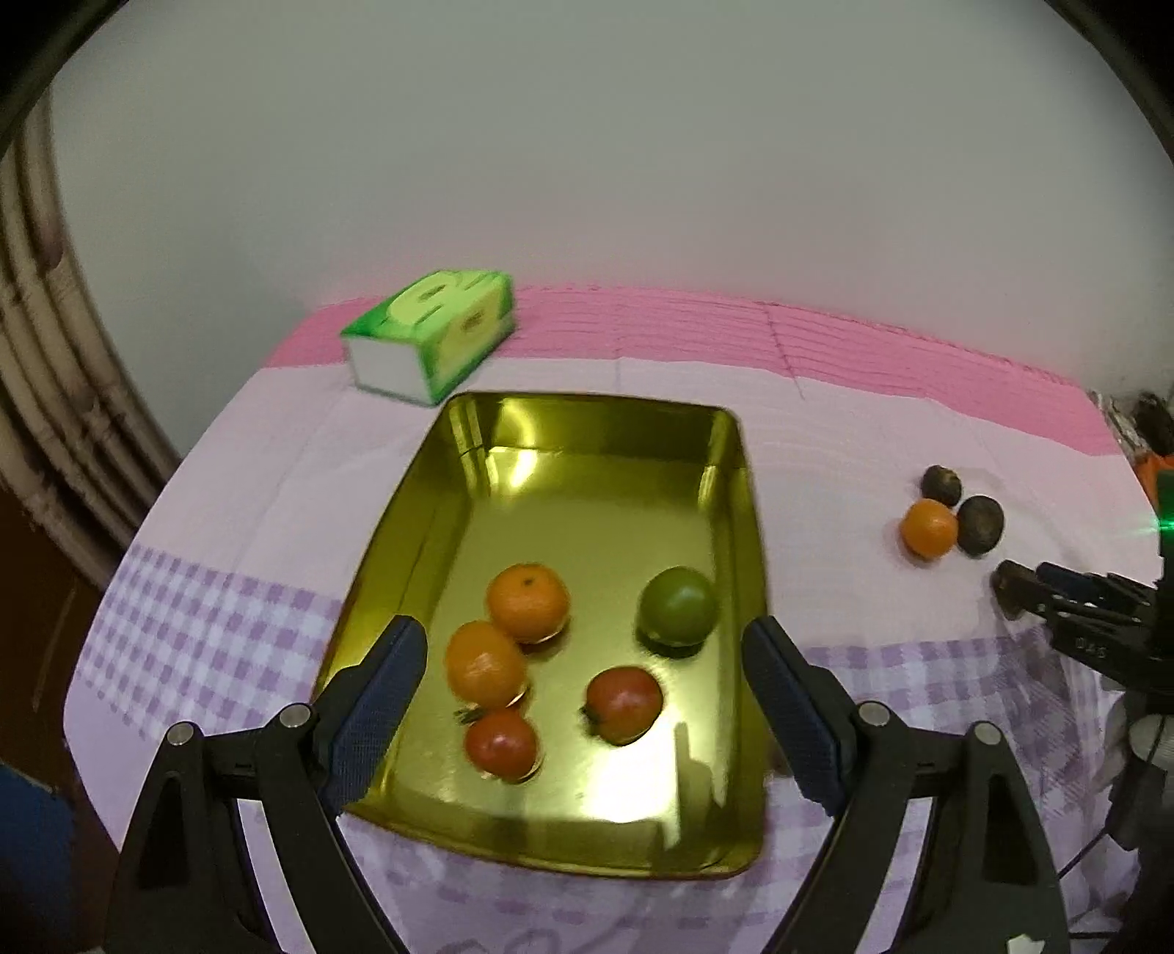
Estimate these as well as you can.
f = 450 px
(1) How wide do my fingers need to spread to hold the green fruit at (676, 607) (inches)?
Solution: The green fruit at (676, 607): about 1.4 inches.
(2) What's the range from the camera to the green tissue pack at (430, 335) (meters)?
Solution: 0.304 meters from the camera.
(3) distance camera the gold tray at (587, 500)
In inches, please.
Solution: Roughly 10.6 inches from the viewpoint.
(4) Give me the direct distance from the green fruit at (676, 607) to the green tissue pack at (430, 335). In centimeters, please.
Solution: Looks like 25.3 centimeters.
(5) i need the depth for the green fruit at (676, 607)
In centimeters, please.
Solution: Depth: 19.1 centimeters.
